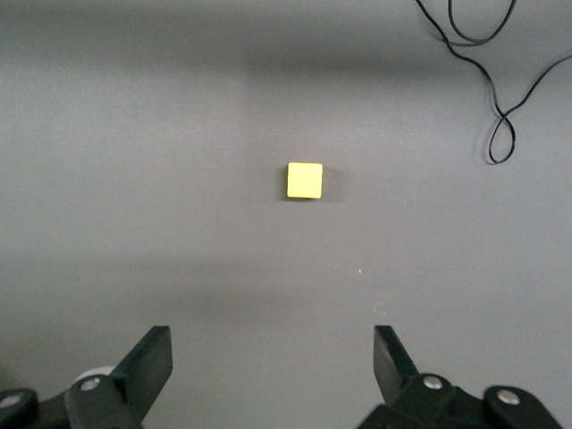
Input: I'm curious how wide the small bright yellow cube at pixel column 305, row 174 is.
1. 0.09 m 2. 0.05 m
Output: 2
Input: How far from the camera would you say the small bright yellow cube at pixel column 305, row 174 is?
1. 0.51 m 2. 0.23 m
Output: 1
